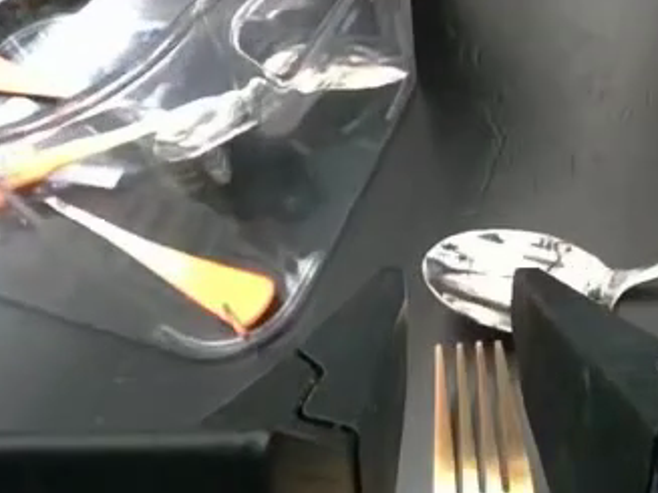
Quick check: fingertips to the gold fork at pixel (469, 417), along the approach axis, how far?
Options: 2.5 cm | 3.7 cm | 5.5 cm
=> 3.7 cm
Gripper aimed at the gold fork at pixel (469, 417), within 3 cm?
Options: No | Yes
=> No
